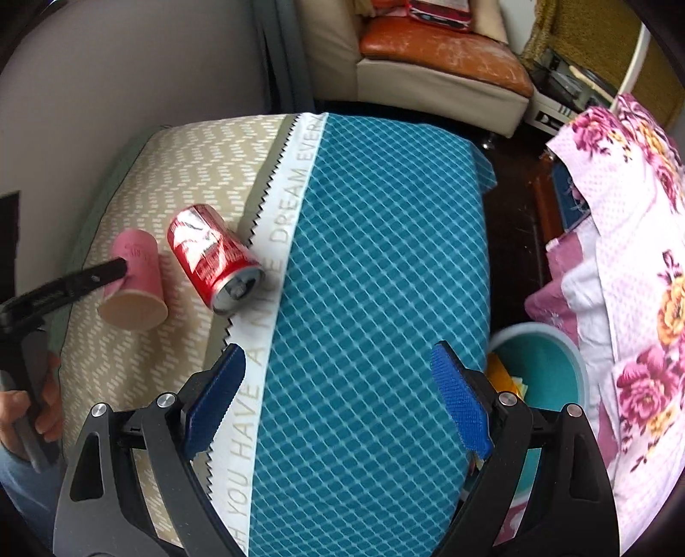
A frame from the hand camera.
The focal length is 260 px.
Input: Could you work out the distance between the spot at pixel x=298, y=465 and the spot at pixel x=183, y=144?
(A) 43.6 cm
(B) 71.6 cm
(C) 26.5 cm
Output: (A)
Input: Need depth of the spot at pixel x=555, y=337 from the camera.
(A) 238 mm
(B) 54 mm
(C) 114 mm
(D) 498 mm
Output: (A)
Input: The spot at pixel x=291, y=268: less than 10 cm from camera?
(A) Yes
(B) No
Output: (B)
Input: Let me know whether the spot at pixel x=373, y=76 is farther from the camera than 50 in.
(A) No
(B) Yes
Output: (A)
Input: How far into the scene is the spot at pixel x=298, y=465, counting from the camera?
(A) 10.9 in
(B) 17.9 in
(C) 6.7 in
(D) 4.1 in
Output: (C)
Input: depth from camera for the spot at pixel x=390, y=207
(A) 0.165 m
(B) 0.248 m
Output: (B)
